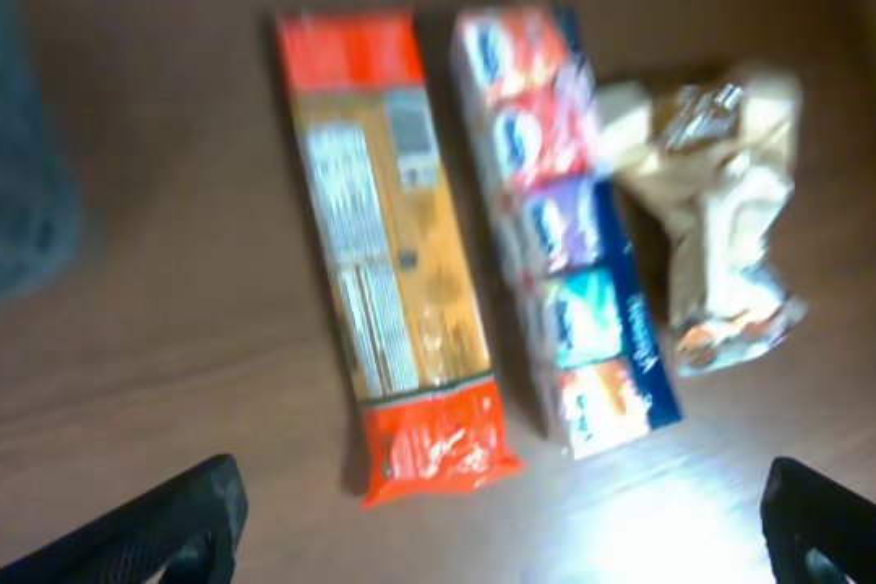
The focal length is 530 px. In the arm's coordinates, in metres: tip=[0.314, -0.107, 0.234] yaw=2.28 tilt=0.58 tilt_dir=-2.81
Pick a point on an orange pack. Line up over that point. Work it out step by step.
Orange pack: pixel (388, 292)
Where the gripper would land: (420, 391)
Offset right in the image ≈ -0.019 m
Offset up in the image ≈ 0.055 m
Image right, in the arm's axes = (cos(yaw), sin(yaw)) = (cos(2.28), sin(2.28)) = (-0.651, 0.759)
Image up, in the arm's axes = (-sin(yaw), cos(yaw)) = (-0.759, -0.651)
Move = offset right * image right + offset up * image up = -0.019 * (-0.651, 0.759) + 0.055 * (-0.759, -0.651) = (-0.029, -0.050) m
Goal = tip + move = (0.314, -0.107) + (-0.029, -0.050) = (0.285, -0.157) m
Distance to move = sqrt((-0.029)^2 + (-0.050)^2) = 0.058 m
Lined up before the move (within 0.02 m)? 0.058 >= 0.02, so no
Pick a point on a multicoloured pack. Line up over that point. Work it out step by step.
Multicoloured pack: pixel (566, 276)
Where the gripper would land: (420, 391)
Offset right in the image ≈ 0.079 m
Offset up in the image ≈ 0.064 m
Image right, in the arm's axes = (cos(yaw), sin(yaw)) = (cos(2.28), sin(2.28)) = (-0.651, 0.759)
Image up, in the arm's axes = (-sin(yaw), cos(yaw)) = (-0.759, -0.651)
Move = offset right * image right + offset up * image up = 0.079 * (-0.651, 0.759) + 0.064 * (-0.759, -0.651) = (-0.100, 0.018) m
Goal = tip + move = (0.314, -0.107) + (-0.100, 0.018) = (0.214, -0.089) m
Distance to move = sqrt((-0.100)^2 + 0.018^2) = 0.102 m
Lined up before the move (within 0.02 m)? 0.102 >= 0.02, so no
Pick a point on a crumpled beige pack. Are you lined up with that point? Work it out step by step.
Crumpled beige pack: pixel (721, 227)
Where the gripper would land: (420, 391)
Offset right in the image ≈ 0.191 m
Offset up in the image ≈ 0.102 m
Image right, in the arm's axes = (cos(yaw), sin(yaw)) = (cos(2.28), sin(2.28)) = (-0.651, 0.759)
Image up, in the arm's axes = (-sin(yaw), cos(yaw)) = (-0.759, -0.651)
Move = offset right * image right + offset up * image up = 0.191 * (-0.651, 0.759) + 0.102 * (-0.759, -0.651) = (-0.202, 0.079) m
Goal = tip + move = (0.314, -0.107) + (-0.202, 0.079) = (0.112, -0.028) m
Distance to move = sqrt((-0.202)^2 + 0.079^2) = 0.217 m
Lined up (within 0.02 m)? 0.217 >= 0.02, so no
